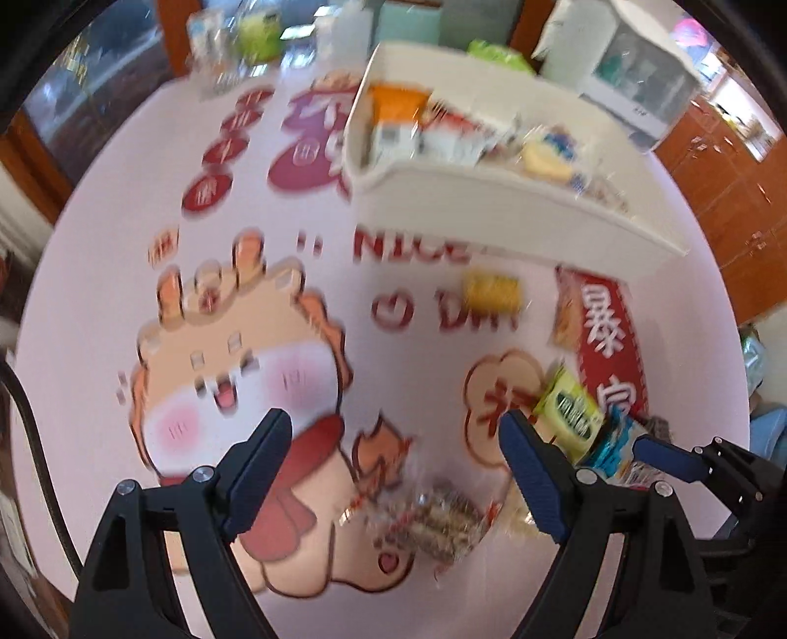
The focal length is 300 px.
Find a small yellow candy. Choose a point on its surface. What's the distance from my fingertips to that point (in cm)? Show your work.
Where the fingertips would meet: pixel (390, 412), depth ≈ 13.1 cm
Small yellow candy: pixel (487, 291), depth ≈ 20.1 cm
Ahead = object depth − fingertip depth = 20.1 − 13.1 = 7.0 cm
Right of the fingertips ≈ 6.7 cm
Down from the fingertips ≈ -6.4 cm
Straight-line distance = √(ahead² + right² + down²) = √(7.0² + 6.7² + (-6.4)²) = 11.6 cm
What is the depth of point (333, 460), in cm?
17.3
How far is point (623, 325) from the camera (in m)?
0.233
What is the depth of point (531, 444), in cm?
8.5
